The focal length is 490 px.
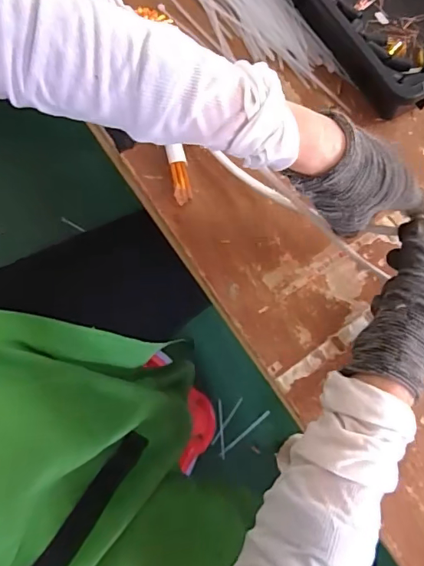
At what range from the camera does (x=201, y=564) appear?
0.519m

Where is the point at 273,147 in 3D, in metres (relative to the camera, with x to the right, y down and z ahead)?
(0.038, -0.083, 0.274)

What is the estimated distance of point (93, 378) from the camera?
20.96 inches

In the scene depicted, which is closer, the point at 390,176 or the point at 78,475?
the point at 390,176

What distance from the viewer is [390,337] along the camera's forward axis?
317mm

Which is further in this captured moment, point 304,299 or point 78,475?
point 78,475

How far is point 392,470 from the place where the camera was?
306 mm

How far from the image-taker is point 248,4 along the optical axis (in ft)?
1.640

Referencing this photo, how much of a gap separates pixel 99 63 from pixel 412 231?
24.4 centimetres

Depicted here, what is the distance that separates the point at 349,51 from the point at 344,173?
25.3 centimetres

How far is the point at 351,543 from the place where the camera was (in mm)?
298

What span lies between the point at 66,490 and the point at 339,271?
329mm

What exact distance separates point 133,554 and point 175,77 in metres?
0.448

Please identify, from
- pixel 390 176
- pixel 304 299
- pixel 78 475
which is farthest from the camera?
pixel 78 475

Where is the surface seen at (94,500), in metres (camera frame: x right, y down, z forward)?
(-0.107, 0.200, 0.524)

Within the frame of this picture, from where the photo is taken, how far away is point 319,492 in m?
0.311

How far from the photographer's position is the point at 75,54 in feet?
0.820

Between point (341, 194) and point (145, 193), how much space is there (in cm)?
21.8

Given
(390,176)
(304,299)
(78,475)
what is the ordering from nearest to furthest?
(390,176) → (304,299) → (78,475)

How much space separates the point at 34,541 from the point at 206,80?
0.422 m

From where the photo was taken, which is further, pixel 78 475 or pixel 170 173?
pixel 78 475

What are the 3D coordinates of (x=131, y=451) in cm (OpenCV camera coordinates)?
(-7.9, 16.8, 56.2)

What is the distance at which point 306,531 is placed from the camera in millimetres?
303
